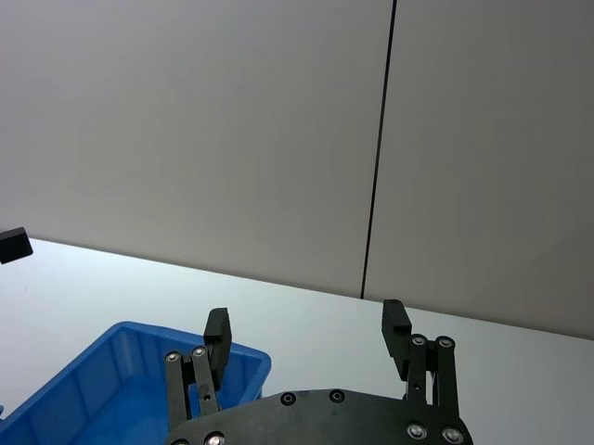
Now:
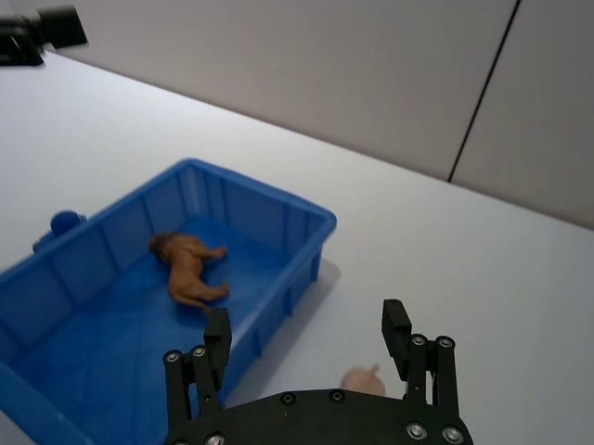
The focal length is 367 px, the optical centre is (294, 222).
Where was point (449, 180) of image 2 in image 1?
[362, 296]
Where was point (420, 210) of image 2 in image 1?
[343, 329]
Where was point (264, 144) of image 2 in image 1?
[191, 289]
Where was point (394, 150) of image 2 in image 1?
[310, 277]
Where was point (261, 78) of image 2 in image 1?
[181, 229]
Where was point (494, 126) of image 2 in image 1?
[384, 247]
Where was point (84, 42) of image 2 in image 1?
[29, 253]
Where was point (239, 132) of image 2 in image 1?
[165, 281]
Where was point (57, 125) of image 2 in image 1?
out of view
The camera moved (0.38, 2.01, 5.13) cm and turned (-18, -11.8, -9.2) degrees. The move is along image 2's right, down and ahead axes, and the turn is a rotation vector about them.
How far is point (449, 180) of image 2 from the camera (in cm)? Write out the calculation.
In image 1: (362, 296)
Lens distortion: small
Without the rotation = (362, 296) rotated by (18, 11.8, 9.2) degrees = (439, 197)
Disparity in y = 197 - 180 = 17 px
Pixels from centre = 197 - 222 = -25 px
Depth = (focal length * move down - pixels from centre * move ahead) / disparity = (367 * 2.01 - (-25) * 5.13) / 17 = (737.67 - (-128.25)) / 17 = 865.92 / 17 = 50.9 cm
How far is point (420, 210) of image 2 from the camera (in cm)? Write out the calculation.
In image 1: (343, 329)
Lens distortion: small
Without the rotation = (343, 329) rotated by (18, 11.8, 9.2) degrees = (411, 226)
Disparity in y = 226 - 210 = 16 px
Pixels from centre = 226 - 222 = 4 px
Depth = (focal length * move down - pixels from centre * move ahead) / disparity = (367 * 2.01 - 4 * 5.13) / 16 = (737.67 - 20.52) / 16 = 717.15 / 16 = 44.8 cm
